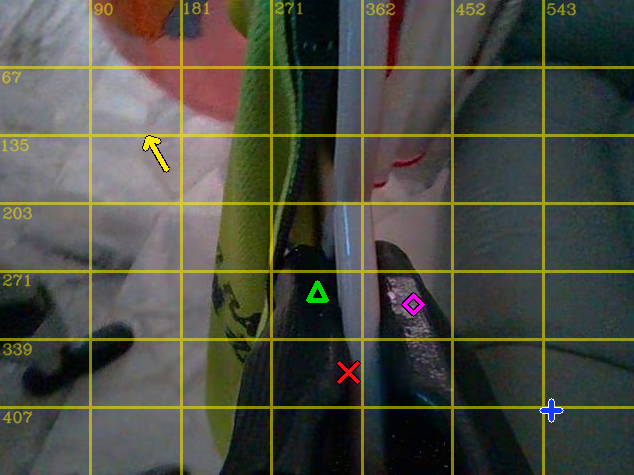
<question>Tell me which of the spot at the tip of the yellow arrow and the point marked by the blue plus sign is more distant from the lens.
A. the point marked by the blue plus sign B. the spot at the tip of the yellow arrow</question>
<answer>B</answer>
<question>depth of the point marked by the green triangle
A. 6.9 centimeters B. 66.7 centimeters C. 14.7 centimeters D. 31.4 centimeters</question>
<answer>A</answer>
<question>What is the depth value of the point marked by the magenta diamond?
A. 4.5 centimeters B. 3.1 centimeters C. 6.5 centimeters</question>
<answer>C</answer>
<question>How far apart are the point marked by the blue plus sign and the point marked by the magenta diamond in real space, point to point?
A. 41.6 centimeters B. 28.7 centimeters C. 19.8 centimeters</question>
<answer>A</answer>
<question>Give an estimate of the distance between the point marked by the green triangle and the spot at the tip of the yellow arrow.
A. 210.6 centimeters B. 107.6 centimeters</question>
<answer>B</answer>
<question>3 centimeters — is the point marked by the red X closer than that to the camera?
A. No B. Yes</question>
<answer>A</answer>
